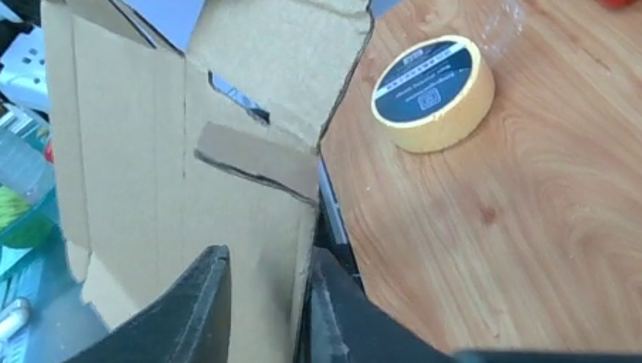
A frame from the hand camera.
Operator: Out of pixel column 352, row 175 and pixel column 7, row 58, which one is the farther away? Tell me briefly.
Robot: Looks like pixel column 352, row 175.
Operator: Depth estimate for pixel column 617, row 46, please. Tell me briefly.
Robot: Roughly 513 mm from the viewpoint.
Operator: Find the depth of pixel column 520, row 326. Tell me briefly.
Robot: It's about 417 mm away.
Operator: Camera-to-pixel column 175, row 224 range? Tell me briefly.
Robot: I'd say 200 mm.
